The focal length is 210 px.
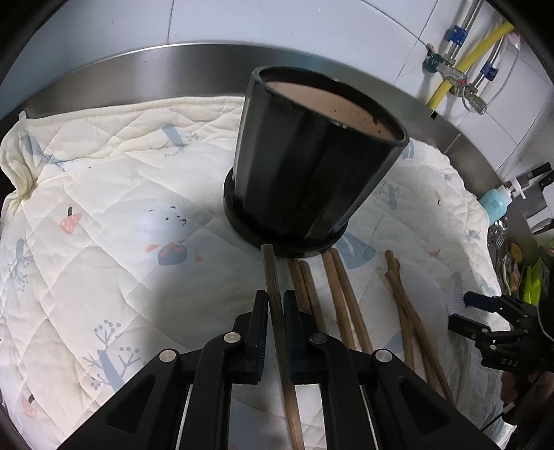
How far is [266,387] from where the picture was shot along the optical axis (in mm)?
112

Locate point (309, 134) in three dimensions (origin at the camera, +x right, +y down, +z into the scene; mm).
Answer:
(14, -46, 84)

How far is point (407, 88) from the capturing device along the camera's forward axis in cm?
25.1

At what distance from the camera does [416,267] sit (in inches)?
7.74

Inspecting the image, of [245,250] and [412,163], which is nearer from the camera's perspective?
[245,250]

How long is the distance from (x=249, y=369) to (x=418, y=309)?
0.602 ft

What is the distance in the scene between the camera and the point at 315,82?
5.21 inches

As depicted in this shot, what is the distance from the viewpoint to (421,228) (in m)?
0.234

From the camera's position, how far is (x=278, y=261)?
16.1 centimetres

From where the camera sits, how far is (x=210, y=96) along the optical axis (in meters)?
0.181

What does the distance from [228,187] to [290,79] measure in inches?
3.99

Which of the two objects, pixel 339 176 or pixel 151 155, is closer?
pixel 339 176

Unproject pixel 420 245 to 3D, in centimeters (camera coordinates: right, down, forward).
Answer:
(17.2, 0.7, 21.6)

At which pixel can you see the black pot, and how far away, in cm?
(311,166), 9.7 cm

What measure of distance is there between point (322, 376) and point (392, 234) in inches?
7.57

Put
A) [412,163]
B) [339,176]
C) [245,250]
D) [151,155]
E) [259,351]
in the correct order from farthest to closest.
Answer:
[412,163]
[151,155]
[245,250]
[339,176]
[259,351]

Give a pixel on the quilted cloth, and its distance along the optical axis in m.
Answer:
[103, 215], 0.138 m

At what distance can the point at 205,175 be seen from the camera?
0.184 meters

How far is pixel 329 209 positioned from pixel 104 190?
19.7 centimetres
